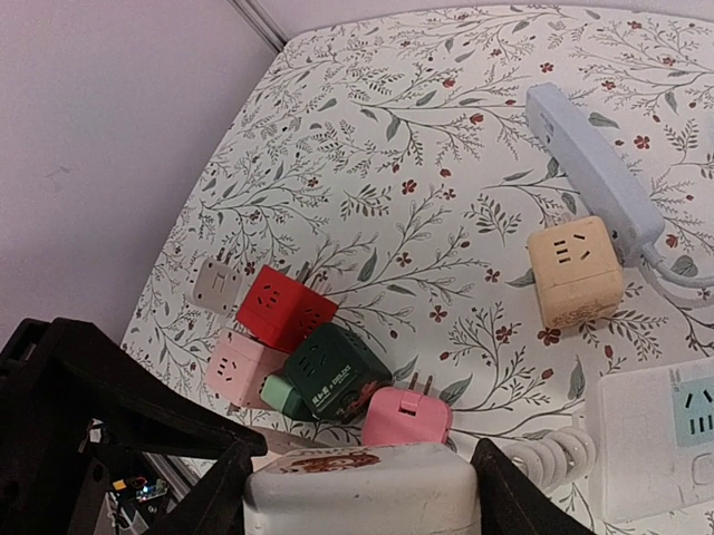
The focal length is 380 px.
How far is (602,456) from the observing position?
0.144m

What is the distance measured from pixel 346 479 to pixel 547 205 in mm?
292

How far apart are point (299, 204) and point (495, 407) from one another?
1.011ft

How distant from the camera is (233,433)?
10.8 cm

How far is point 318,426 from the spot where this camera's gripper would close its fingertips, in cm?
24.7

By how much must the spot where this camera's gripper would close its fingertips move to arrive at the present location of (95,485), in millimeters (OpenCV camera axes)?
(-103, 32, 12)

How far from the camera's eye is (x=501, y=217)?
12.34 inches

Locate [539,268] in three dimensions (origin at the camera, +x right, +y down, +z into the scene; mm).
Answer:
(117, 1, 228)

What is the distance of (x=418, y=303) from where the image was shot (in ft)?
1.053

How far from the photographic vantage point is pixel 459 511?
7.0 cm

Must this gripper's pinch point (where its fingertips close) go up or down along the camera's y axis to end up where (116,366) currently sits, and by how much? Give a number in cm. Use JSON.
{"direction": "up", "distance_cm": 1.9}

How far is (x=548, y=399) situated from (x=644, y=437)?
102 mm

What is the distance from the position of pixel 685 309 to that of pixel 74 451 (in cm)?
36.3

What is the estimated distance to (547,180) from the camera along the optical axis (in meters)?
0.303

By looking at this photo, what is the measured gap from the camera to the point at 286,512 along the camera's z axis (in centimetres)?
7.2

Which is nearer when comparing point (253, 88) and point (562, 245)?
point (562, 245)

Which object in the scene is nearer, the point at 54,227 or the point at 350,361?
the point at 350,361

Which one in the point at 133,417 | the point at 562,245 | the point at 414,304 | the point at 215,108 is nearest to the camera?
the point at 133,417

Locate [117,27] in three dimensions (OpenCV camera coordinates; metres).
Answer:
(-0.385, -0.382, 0.440)

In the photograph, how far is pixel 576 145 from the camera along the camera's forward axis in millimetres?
252

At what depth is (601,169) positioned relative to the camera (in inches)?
9.27

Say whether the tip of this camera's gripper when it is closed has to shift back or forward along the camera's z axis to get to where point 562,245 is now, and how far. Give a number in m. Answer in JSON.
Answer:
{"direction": "forward", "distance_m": 0.129}

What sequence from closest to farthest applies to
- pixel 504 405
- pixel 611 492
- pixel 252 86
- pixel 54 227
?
pixel 611 492
pixel 504 405
pixel 54 227
pixel 252 86

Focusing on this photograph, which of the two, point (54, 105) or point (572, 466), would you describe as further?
point (54, 105)

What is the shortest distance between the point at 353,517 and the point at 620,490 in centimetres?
15.3

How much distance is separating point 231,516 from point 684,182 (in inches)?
14.64

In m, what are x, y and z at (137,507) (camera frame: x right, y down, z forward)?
(-0.287, 0.315, 0.368)
